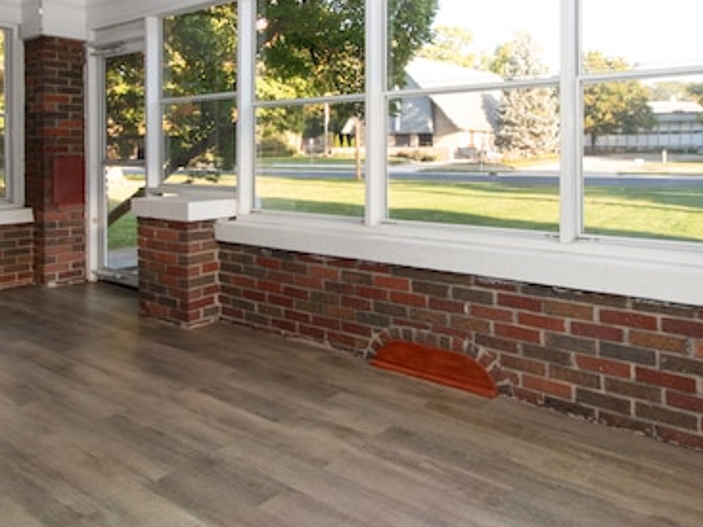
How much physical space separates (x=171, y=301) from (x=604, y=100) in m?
3.16

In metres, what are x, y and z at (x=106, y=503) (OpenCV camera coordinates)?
(-0.87, 0.84, 2.39)

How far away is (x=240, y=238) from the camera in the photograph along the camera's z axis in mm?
4591

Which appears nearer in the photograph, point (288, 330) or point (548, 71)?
point (548, 71)

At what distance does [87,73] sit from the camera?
606 cm

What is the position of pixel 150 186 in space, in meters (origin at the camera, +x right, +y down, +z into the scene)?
(-1.72, -0.66, 5.57)

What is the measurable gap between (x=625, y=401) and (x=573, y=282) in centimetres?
56

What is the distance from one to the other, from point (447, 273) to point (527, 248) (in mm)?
464

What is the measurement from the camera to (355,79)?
4122 millimetres

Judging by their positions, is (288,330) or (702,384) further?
(288,330)

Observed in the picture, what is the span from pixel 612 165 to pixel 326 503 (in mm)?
2028

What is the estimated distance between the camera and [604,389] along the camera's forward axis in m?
3.09

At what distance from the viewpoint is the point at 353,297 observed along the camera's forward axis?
13.2 feet

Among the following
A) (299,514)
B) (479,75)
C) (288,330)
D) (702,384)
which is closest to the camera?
(299,514)

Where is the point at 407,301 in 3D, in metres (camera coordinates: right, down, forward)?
(0.31, 0.21, 3.78)

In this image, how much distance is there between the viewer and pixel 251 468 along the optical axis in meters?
2.65

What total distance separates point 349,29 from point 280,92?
2.43ft

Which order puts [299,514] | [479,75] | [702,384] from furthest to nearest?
[479,75] → [702,384] → [299,514]

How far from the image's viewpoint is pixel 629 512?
2357 millimetres

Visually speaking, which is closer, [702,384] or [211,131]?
[702,384]

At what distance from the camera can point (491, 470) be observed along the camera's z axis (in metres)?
2.66

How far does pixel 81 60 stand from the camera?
19.7 ft

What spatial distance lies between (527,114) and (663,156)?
69cm
